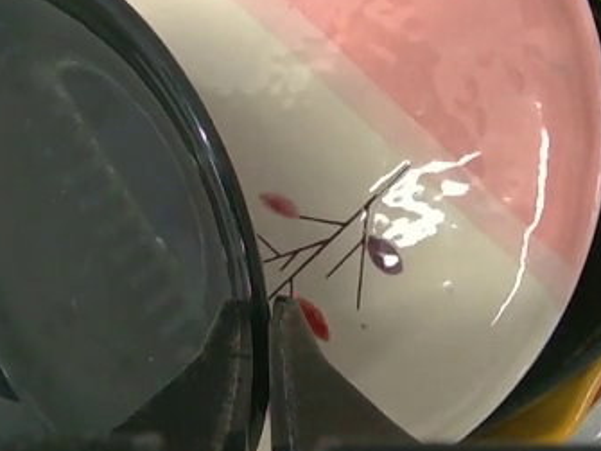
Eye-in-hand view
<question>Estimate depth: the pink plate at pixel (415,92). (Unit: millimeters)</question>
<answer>Somewhere near 191 millimeters.</answer>
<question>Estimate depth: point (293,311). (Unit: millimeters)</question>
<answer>Somewhere near 134 millimeters.</answer>
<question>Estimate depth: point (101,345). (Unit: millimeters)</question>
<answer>Somewhere near 197 millimeters.</answer>
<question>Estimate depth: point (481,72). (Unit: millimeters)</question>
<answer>Somewhere near 184 millimeters.</answer>
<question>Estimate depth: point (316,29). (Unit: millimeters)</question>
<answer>Somewhere near 200 millimeters.</answer>
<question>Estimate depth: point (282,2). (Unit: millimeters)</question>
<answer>Somewhere near 203 millimeters.</answer>
